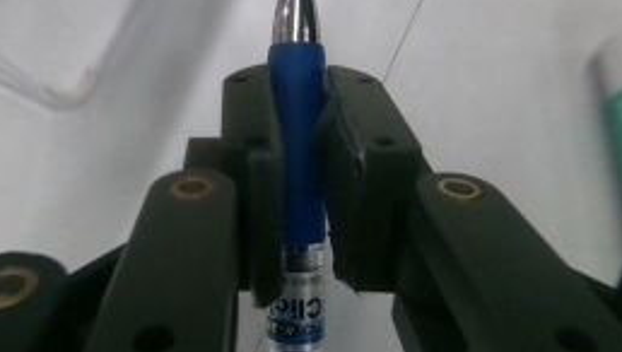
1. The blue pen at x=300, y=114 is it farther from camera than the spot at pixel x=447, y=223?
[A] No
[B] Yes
[B]
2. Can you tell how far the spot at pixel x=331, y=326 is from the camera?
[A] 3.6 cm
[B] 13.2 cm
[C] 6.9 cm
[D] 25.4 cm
[B]
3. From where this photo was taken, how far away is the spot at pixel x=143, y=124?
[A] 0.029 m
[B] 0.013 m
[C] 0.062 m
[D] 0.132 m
[D]
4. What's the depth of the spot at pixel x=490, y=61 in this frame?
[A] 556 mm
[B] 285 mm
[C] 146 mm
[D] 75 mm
[C]
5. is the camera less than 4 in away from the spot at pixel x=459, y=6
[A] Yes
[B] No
[B]
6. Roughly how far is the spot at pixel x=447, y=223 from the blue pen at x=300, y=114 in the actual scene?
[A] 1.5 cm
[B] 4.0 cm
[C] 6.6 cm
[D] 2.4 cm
[B]
